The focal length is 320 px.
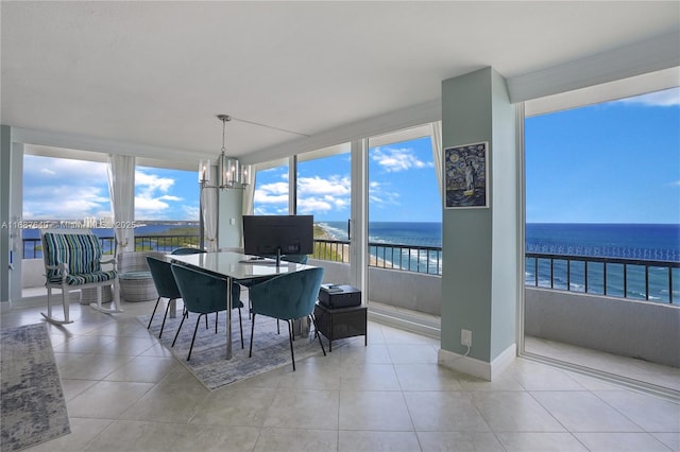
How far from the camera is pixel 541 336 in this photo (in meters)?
3.29

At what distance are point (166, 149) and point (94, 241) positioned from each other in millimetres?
1810

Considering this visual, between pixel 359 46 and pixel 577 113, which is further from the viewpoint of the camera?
pixel 577 113

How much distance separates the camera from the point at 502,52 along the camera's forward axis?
2.21 meters

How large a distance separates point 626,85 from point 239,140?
14.5 ft

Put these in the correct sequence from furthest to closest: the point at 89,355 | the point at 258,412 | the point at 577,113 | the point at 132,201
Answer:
the point at 132,201 → the point at 577,113 → the point at 89,355 → the point at 258,412

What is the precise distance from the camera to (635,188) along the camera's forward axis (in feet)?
8.96

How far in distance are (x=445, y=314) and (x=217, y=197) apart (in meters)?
4.69

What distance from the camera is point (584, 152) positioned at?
3240 mm

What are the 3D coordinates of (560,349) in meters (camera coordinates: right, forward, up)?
(2.09, 3.00, -1.18)

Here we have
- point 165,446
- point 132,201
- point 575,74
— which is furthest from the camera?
point 132,201

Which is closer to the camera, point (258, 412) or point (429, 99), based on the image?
point (258, 412)

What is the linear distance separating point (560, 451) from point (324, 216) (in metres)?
3.65

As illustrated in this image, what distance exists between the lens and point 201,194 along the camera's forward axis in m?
5.84

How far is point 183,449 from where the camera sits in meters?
1.62

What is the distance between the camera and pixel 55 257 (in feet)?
12.7

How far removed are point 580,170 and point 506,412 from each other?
2.56m

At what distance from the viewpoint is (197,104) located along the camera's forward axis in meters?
3.21

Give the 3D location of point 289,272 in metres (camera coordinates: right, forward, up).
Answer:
(-0.45, 2.79, -0.41)

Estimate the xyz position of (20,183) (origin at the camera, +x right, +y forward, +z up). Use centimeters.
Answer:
(-426, 421, 57)

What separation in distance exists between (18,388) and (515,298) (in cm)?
387

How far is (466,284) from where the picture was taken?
2.55 meters

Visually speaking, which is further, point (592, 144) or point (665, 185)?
point (592, 144)
